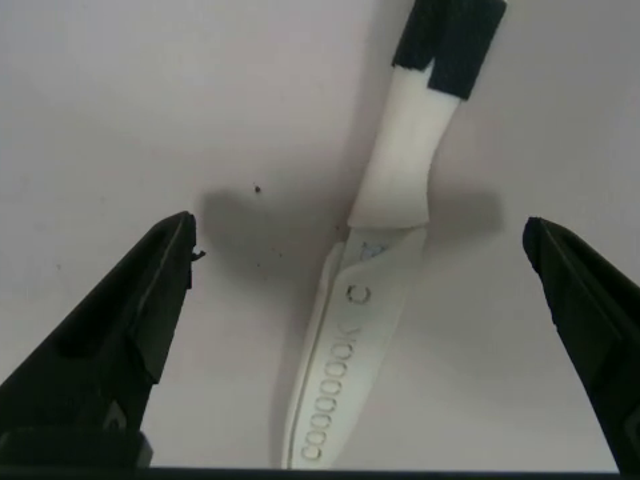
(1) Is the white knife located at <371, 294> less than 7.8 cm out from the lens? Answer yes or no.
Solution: no
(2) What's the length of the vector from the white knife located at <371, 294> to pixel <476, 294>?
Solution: 4.6 cm
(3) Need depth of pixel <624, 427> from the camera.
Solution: 8.1 cm
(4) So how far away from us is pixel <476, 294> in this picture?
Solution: 17.1 cm
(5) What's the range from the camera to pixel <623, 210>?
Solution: 16.0 cm
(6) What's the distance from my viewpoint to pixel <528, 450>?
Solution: 18.7 cm
